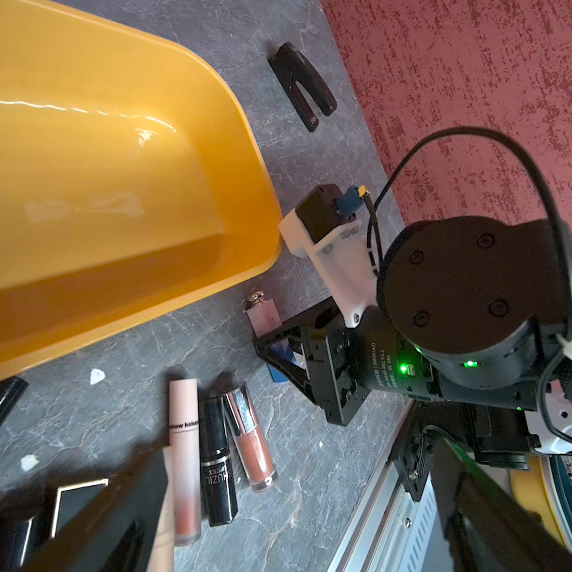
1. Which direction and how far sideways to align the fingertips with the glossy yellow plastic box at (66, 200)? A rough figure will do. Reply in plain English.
Lining my fingers up with the glossy yellow plastic box takes a sideways move of 0.15 m to the left.
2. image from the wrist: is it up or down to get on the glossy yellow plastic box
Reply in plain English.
As shown by the wrist cam, the gripper reaches the glossy yellow plastic box in aim by moving up.
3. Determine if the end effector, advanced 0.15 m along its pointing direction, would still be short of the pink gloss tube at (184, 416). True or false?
false
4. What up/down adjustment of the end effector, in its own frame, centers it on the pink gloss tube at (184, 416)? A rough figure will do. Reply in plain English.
The up/down move of the end effector in its own frame that lines it up with the pink gloss tube at (184, 416) is 0.09 m down.
